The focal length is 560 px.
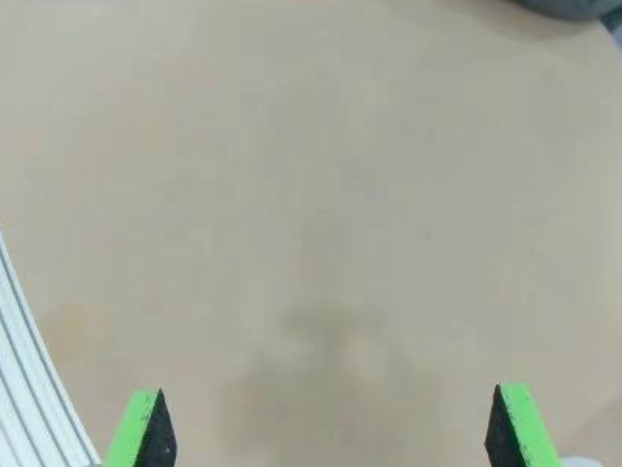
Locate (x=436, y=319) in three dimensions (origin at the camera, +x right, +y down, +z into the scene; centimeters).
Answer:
(9.7, 6.7, 42.9)

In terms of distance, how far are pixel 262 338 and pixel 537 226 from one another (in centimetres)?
24.2

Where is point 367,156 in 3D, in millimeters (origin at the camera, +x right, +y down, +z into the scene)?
(46, -63, 459)

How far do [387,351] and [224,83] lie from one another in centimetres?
26.3

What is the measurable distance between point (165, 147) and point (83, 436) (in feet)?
1.052

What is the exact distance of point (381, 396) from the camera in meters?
0.418

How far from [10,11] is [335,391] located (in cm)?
49.1

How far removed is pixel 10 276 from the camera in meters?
0.586

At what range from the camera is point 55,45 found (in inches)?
19.26

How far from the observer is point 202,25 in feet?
1.602

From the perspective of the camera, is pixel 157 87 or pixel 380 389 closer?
pixel 380 389

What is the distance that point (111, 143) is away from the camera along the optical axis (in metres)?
0.466

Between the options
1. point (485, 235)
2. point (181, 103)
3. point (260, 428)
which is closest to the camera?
point (260, 428)

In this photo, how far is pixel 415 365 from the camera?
0.422 meters

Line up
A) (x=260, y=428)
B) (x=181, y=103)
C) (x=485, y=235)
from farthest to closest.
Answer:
(x=181, y=103), (x=485, y=235), (x=260, y=428)

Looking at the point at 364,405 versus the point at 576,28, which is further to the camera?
the point at 576,28

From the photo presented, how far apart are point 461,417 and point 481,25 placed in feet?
1.138

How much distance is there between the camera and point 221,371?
0.424 meters

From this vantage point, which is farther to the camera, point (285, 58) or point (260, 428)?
point (285, 58)

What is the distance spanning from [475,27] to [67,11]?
39.5 cm

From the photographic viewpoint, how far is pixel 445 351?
424 millimetres

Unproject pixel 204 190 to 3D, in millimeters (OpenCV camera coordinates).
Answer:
(-87, -35, 455)

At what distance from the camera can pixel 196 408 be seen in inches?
16.46
